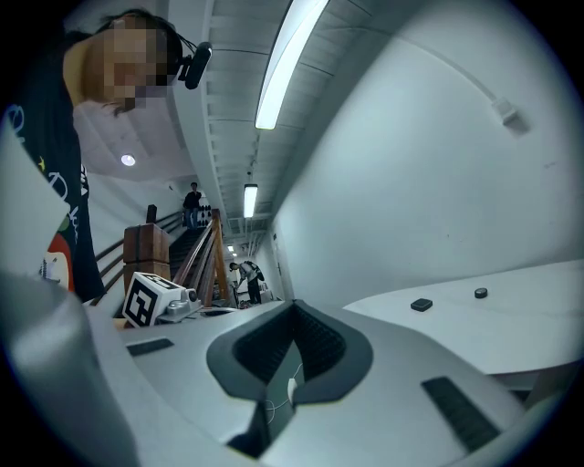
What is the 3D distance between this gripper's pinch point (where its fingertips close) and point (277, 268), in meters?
3.58

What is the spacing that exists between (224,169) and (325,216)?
1.73m

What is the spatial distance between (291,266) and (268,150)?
200.9 centimetres

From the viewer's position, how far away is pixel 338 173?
3.810 feet

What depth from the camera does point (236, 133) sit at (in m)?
1.43

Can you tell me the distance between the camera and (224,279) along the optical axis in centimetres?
228.5

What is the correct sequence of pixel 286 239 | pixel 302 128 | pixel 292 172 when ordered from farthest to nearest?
pixel 286 239 > pixel 292 172 > pixel 302 128

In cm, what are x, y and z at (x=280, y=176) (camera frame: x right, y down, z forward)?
(-25.5, -103.6, 246.0)

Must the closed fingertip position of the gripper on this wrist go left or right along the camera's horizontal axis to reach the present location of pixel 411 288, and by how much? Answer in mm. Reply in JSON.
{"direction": "right", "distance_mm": 653}

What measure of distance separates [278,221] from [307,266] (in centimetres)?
135.6

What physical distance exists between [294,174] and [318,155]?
682mm

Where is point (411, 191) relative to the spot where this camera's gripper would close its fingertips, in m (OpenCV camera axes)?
(0.656, -0.277, 0.514)

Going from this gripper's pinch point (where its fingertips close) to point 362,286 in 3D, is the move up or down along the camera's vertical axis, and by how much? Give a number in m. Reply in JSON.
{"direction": "down", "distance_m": 0.407}

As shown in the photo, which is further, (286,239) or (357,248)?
(286,239)

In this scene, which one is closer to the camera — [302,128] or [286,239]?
[302,128]

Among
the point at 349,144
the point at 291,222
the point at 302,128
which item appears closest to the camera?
the point at 349,144

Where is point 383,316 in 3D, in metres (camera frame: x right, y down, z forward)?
(0.363, 0.345, 0.453)

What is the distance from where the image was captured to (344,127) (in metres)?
0.97

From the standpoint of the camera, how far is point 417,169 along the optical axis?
556 mm

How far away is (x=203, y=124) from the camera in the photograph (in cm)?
97.8

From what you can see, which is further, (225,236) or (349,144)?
(225,236)

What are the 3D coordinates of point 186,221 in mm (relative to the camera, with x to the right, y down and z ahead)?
(-3300, -337, 3612)

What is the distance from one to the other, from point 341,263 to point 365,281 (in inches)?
12.06

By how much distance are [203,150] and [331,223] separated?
1635 millimetres

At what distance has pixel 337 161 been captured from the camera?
1.14 meters

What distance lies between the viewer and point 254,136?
1544 millimetres

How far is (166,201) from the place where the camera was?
301.8 centimetres
